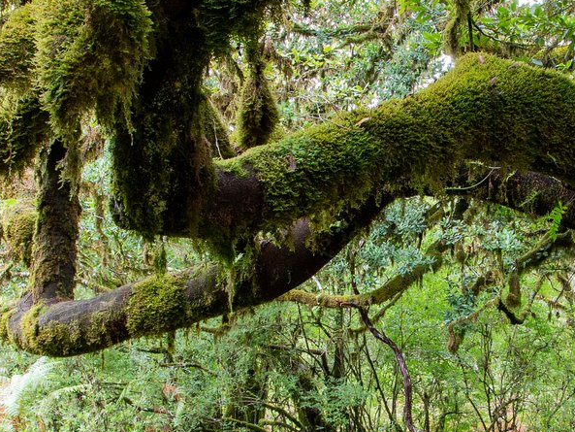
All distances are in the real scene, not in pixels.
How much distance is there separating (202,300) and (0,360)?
9.34 m

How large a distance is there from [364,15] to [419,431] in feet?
26.7

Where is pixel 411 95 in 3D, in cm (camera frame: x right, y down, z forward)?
(72, -68, 462)

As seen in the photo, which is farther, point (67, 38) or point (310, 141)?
point (310, 141)

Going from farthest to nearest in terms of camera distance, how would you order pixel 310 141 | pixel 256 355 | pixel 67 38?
pixel 256 355
pixel 310 141
pixel 67 38

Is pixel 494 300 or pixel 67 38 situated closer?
pixel 67 38

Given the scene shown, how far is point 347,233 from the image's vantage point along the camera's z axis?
5.79 m

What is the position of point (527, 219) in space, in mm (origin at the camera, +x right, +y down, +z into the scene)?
(2969, 56, 9681)

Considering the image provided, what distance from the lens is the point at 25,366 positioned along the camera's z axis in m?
14.0

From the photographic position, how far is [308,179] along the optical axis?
448cm

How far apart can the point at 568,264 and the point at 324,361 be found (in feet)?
16.3

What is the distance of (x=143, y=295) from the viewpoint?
21.0 ft

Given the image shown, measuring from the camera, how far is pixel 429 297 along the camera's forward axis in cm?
1251

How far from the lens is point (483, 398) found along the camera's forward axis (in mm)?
14194

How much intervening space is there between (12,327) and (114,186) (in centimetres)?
314

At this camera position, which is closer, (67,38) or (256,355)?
(67,38)

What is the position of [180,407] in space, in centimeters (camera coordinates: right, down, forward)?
(-171, 317, 1345)

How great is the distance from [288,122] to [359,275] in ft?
10.9

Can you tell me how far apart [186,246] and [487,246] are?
426 cm

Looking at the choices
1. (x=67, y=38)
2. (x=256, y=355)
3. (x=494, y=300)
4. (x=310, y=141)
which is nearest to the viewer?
(x=67, y=38)

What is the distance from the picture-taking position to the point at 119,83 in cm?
367

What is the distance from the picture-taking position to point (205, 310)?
6209mm

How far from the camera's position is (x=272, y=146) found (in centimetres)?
464
